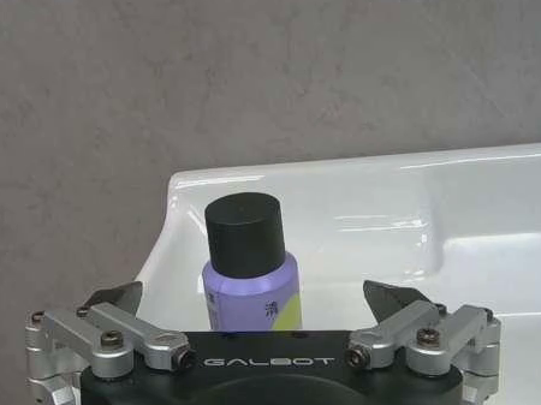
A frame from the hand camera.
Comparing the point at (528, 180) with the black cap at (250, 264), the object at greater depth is the point at (528, 180).
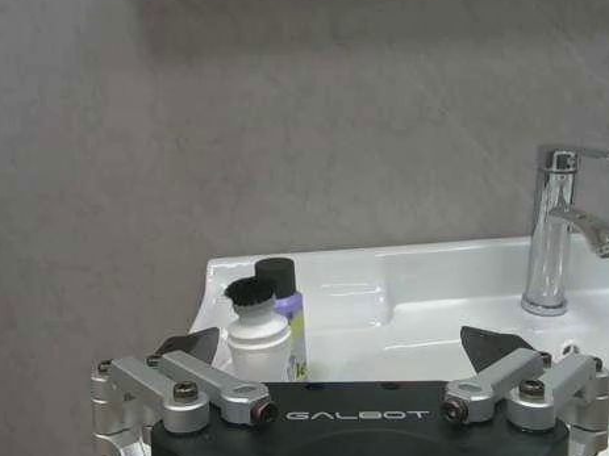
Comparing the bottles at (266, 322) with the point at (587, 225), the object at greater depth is the point at (587, 225).
